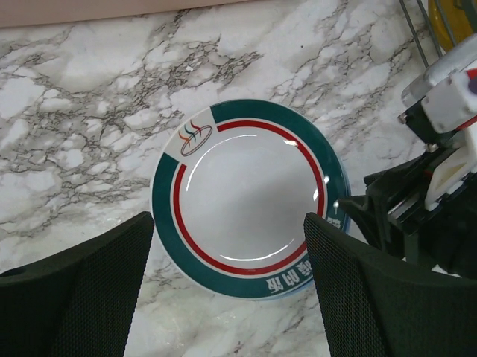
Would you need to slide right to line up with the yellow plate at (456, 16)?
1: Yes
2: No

1

